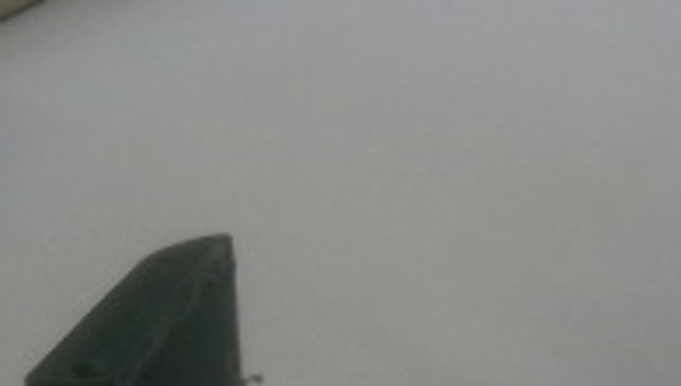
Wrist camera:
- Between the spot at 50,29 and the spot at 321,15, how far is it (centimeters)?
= 14.8
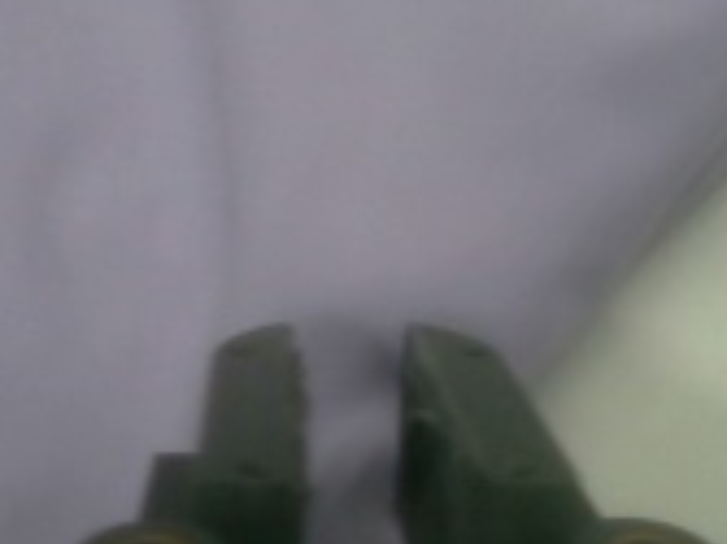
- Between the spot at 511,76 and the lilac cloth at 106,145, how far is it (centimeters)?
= 6.7
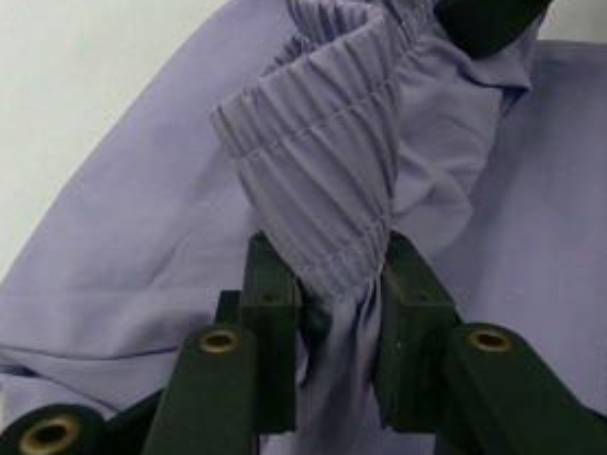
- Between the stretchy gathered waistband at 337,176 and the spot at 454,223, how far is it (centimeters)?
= 5.2
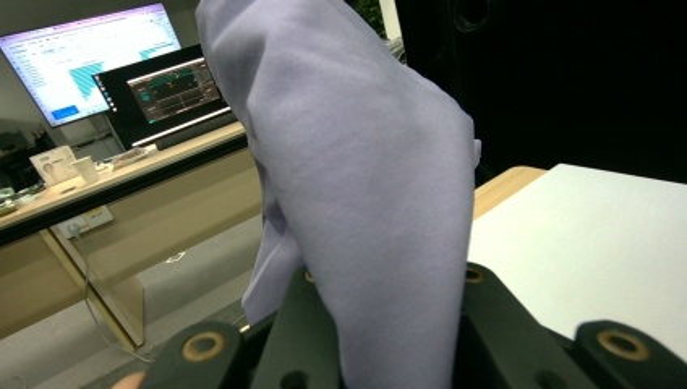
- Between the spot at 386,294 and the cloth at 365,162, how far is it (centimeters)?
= 2.4
